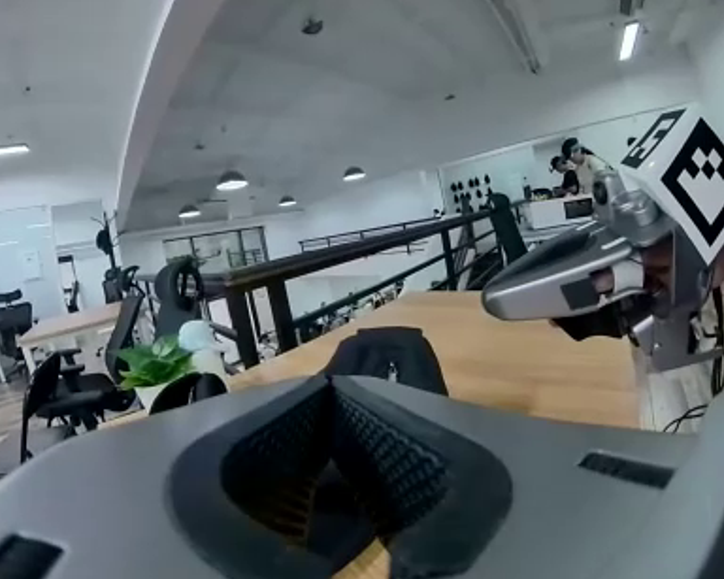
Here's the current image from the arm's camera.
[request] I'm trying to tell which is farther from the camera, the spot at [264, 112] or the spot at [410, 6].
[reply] spot at [264, 112]
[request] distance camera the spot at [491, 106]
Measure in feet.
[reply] 17.9
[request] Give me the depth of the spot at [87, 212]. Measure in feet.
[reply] 12.2
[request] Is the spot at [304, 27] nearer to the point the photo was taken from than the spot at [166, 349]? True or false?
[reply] false
